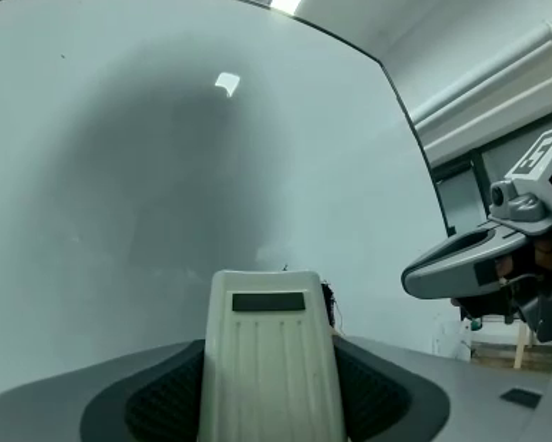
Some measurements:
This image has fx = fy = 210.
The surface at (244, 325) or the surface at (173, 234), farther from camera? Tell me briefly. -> The surface at (173, 234) is farther.
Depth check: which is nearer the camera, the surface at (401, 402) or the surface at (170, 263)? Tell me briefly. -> The nearer one is the surface at (401, 402).
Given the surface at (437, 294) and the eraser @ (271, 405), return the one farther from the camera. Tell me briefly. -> The surface at (437, 294) is further.
